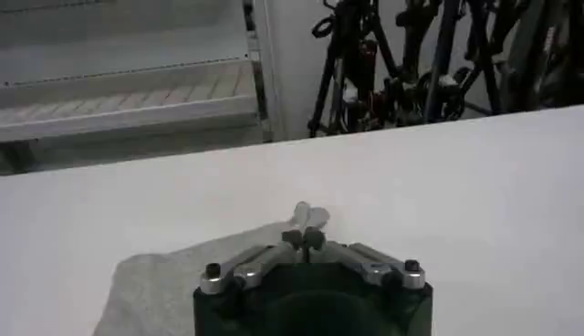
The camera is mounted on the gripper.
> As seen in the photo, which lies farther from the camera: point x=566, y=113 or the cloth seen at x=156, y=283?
point x=566, y=113
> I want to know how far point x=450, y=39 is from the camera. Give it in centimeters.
80.0 cm
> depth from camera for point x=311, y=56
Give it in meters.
1.103 m
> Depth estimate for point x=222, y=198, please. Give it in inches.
10.8 in
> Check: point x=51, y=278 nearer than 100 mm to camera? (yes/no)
no
